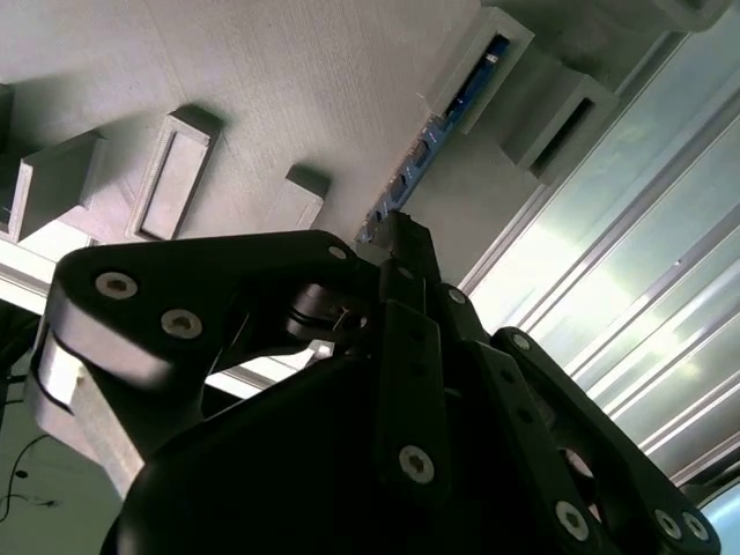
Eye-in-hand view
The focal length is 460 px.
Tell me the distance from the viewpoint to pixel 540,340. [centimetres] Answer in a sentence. Looking through the camera, pixel 540,340 is about 23.2 centimetres away.
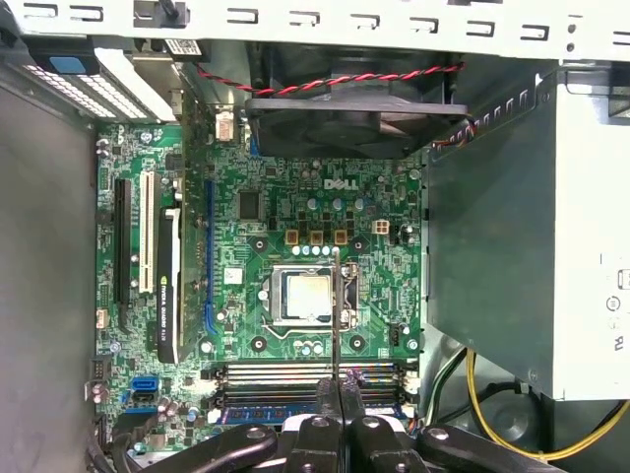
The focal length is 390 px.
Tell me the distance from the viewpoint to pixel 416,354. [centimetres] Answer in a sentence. Looking through the camera, pixel 416,354 is about 30.3 centimetres away.
